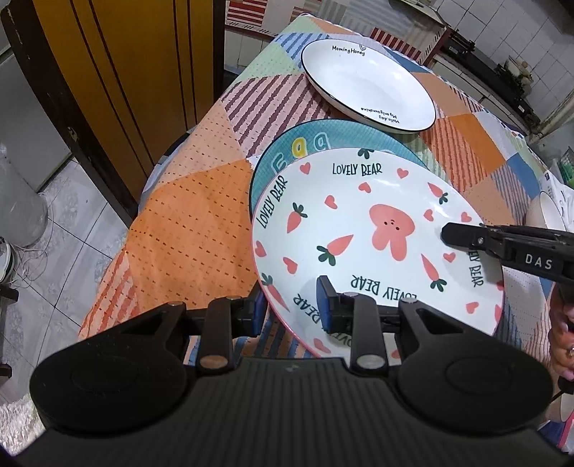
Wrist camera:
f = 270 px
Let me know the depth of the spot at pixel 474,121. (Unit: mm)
415
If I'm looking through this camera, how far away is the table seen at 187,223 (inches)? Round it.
8
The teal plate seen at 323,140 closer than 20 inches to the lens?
yes
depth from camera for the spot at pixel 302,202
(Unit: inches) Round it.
8
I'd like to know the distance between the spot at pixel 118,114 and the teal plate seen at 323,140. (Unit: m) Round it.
0.32
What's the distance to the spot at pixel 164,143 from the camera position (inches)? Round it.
20
